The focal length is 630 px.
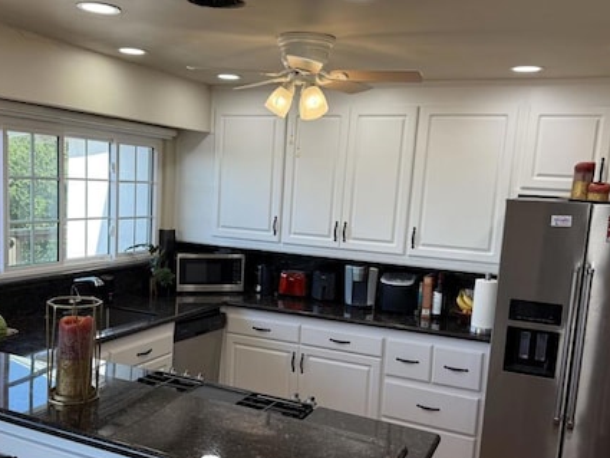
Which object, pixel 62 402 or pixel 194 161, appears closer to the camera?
pixel 62 402

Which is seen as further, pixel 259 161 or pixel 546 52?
pixel 259 161

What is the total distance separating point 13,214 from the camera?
3.26 metres

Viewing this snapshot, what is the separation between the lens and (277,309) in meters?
3.95

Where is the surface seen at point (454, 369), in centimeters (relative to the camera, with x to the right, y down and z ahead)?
(83, 79, 359)

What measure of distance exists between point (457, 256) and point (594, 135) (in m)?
0.96

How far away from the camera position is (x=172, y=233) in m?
4.53

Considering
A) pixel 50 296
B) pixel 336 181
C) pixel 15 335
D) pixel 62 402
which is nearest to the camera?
pixel 62 402

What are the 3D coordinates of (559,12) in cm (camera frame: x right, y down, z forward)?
(86, -74, 230)

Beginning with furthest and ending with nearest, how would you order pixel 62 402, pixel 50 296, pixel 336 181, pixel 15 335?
pixel 336 181 > pixel 50 296 > pixel 15 335 > pixel 62 402

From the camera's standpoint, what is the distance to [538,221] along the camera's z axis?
309 cm

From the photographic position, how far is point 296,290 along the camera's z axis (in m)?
4.33

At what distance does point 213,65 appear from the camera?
3.51 metres

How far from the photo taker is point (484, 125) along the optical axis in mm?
3767

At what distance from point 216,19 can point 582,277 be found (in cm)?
200

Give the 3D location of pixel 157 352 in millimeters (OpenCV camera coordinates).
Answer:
(-819, 683, 3421)

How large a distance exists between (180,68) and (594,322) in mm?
2553

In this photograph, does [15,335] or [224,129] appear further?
[224,129]

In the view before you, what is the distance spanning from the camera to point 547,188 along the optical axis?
3.66 metres

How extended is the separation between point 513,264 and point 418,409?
1078 millimetres

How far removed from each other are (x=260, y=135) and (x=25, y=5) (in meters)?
2.02

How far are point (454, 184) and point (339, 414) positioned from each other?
217cm

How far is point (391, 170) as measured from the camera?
13.0 feet
